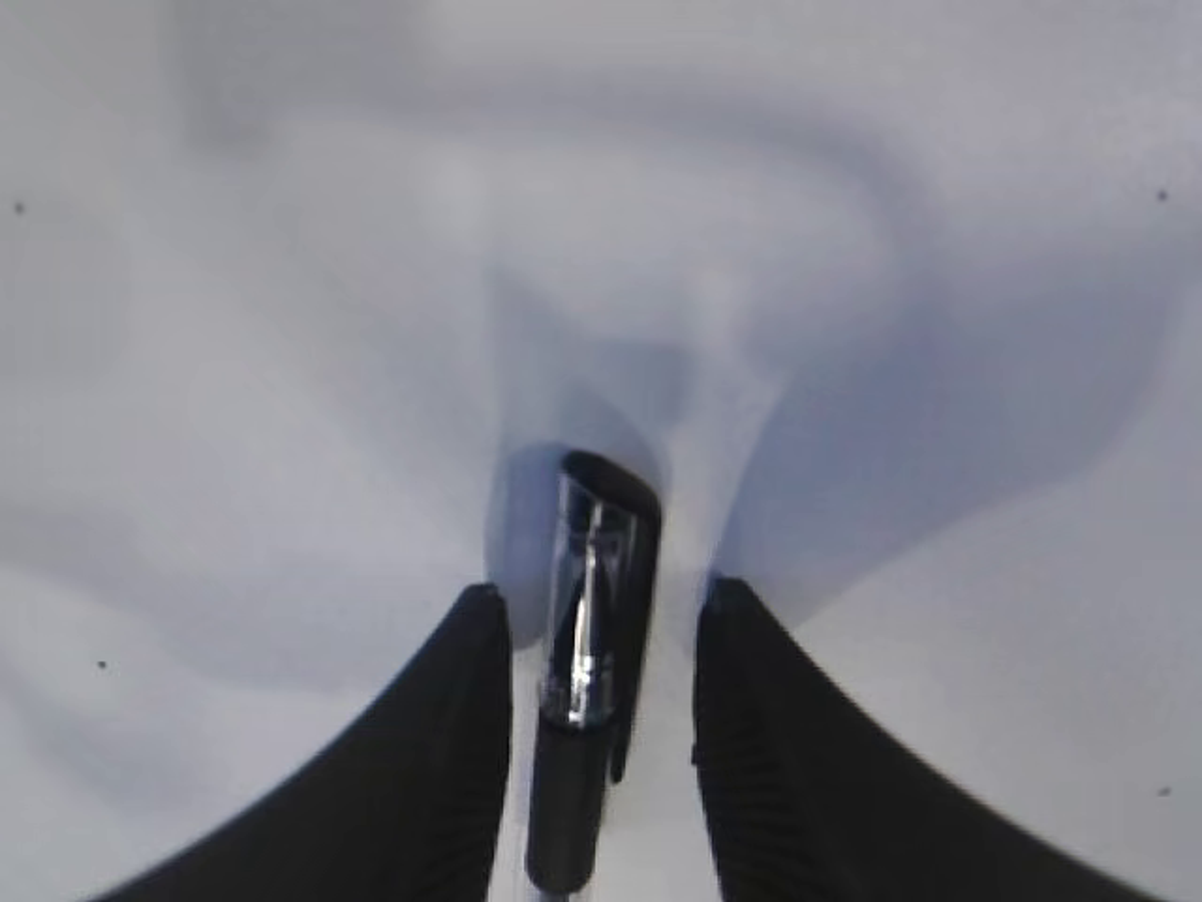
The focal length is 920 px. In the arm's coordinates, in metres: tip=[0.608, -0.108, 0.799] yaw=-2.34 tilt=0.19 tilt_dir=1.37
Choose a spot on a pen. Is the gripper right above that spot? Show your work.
Pen: at (586, 660)
Spot straight below the gripper: (595, 608)
Offset right in the image ≈ -0.001 m
Offset up in the image ≈ -0.002 m
Image right, in the arm's axes = (cos(yaw), sin(yaw)) = (cos(-2.34), sin(-2.34)) = (-0.696, -0.718)
Image up, in the arm's axes = (-sin(yaw), cos(yaw)) = (0.718, -0.696)
Move = offset right × image right + offset up × image up = -0.001 × (-0.696, -0.718) + (-0.002) × (0.718, -0.696) = (-0.001, 0.002) m
Target = tip + move = (0.608, -0.108) + (-0.001, 0.002) = (0.607, -0.106) m
Length of the move = √((-0.001)² + 0.002²) = 0.002 m
Lined up (within 0.02 m)? 0.002 < 0.02, so yes
